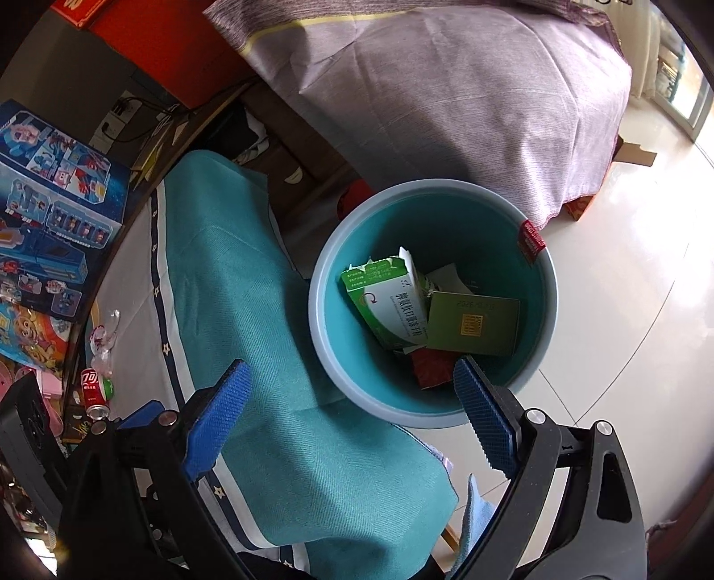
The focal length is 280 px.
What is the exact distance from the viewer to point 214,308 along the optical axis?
251mm

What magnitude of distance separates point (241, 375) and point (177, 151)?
488 mm

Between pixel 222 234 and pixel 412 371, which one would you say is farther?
pixel 412 371

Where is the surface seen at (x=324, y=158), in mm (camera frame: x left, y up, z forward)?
(67, 306, 598)

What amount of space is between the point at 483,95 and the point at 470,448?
2.144ft

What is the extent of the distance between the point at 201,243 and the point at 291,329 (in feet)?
0.490

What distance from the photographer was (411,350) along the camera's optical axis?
0.369m

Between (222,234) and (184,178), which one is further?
(184,178)

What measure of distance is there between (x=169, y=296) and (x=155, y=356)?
0.082 m

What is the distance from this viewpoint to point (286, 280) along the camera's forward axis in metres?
0.342

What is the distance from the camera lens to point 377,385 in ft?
0.898

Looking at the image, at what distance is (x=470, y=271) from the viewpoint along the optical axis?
362 millimetres

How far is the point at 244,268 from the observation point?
0.951ft

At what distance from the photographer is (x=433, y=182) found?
0.250 metres

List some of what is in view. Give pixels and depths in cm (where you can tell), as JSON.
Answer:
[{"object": "torn green-and-white carton", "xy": [388, 304], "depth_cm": 31.2}, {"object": "red wrapper", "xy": [431, 368], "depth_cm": 33.0}, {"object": "round teal bin", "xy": [322, 312], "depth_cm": 27.4}, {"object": "red can", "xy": [94, 391]}, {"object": "olive box", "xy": [473, 326], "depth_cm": 25.9}, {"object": "purple-grey cover", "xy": [469, 98], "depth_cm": 21.7}]

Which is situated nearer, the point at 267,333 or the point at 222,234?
the point at 267,333

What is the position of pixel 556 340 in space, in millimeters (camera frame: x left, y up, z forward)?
(-474, -123, 502)

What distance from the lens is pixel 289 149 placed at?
53.2 centimetres
